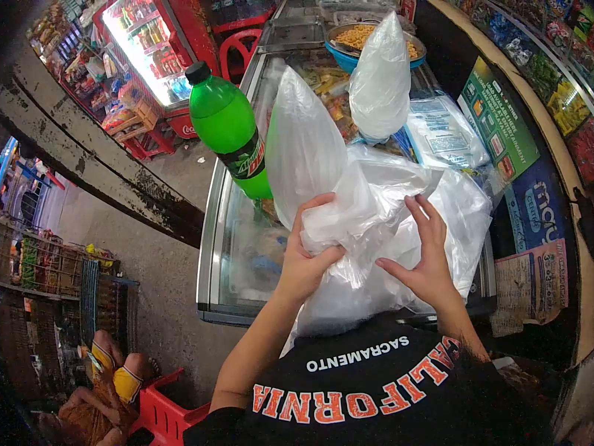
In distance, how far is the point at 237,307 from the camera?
0.471m

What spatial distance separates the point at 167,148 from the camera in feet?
5.871

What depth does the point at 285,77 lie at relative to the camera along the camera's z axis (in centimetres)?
18.0

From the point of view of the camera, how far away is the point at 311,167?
237mm

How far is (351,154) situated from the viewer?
51.2cm

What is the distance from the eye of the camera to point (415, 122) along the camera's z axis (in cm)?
48.1

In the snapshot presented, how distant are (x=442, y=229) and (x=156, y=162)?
222.8 cm

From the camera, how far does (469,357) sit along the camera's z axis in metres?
0.162

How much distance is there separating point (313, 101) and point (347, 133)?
1.737ft

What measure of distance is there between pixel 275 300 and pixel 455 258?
33.1 cm

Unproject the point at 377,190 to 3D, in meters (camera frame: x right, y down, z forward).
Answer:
(0.095, -0.039, 0.259)

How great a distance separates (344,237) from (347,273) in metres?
0.041

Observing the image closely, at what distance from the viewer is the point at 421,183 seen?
0.851ft

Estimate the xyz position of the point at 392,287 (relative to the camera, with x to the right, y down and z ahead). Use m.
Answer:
(0.122, 0.083, 0.267)

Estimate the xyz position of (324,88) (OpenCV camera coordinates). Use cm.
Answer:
(8.7, -48.0, 70.7)

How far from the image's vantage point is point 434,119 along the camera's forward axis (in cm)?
47.3
